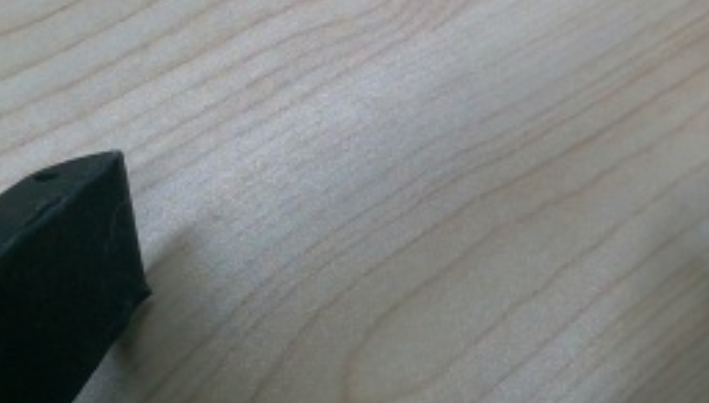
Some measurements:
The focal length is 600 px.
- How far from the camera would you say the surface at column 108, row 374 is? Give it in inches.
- 3.6 inches
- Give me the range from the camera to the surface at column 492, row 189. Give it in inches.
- 3.9 inches
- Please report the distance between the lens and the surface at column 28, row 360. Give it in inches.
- 2.6 inches
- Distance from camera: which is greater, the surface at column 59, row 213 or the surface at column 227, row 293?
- The surface at column 227, row 293
